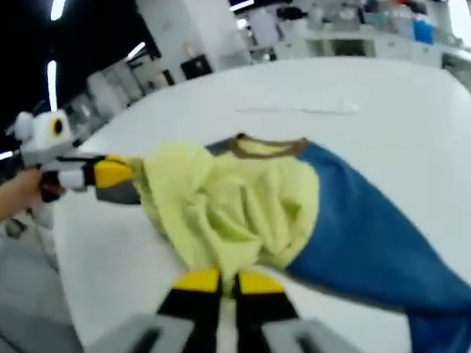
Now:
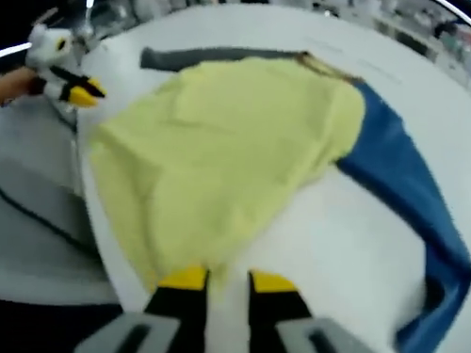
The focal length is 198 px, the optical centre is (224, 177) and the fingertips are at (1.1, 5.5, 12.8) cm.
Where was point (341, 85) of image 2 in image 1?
[284, 161]
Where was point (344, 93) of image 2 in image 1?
[290, 171]
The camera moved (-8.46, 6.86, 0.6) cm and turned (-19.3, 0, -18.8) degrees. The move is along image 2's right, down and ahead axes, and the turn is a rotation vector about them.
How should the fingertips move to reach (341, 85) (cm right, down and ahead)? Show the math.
In image 1: (284, 161)
Lens distortion: too large to triangulate
Depth ≈ 22.8 cm
Right of the camera ≈ 16.9 cm
Down from the camera ≈ -13.5 cm
Offset = (right, down, depth) - fingertips = (16.9, -13.5, 22.8) - (1.1, 5.5, 12.8) = (15.8, -19.0, 10.0) cm
Would closing now pinch that exact spot? no
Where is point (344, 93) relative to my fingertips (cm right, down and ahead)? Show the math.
In image 1: (290, 171)
Lens distortion: too large to triangulate
Depth ≈ 21.5 cm
Right of the camera ≈ 16.2 cm
Down from the camera ≈ -11.4 cm
Offset = (right, down, depth) - fingertips = (16.2, -11.4, 21.5) - (1.1, 5.5, 12.8) = (15.1, -16.9, 8.7) cm
Would closing now pinch that exact spot? no
